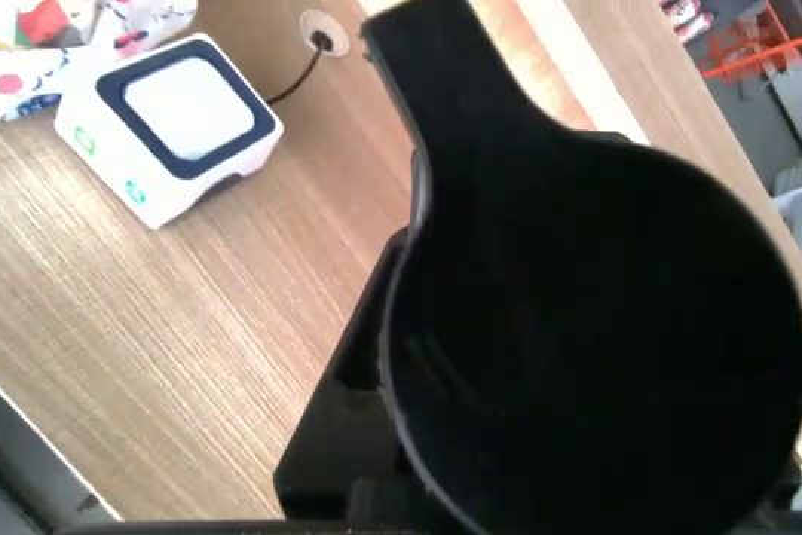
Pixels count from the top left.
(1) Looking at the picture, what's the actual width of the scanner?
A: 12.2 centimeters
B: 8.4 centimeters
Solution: A
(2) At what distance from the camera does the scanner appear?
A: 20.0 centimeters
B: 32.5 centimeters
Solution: B
